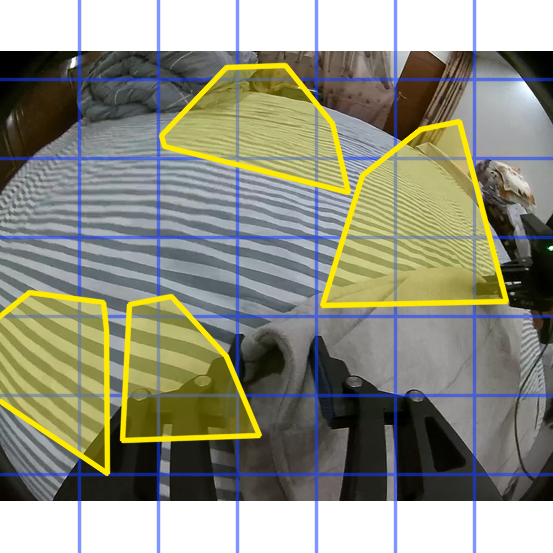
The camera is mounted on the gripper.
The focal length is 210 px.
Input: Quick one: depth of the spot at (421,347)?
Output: about 145 mm
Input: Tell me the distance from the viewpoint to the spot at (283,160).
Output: about 273 mm
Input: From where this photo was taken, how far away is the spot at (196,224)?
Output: about 172 mm
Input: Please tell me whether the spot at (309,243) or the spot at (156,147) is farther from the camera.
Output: the spot at (156,147)
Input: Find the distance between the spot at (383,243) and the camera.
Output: about 220 mm
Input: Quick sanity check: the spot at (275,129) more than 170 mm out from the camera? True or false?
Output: true
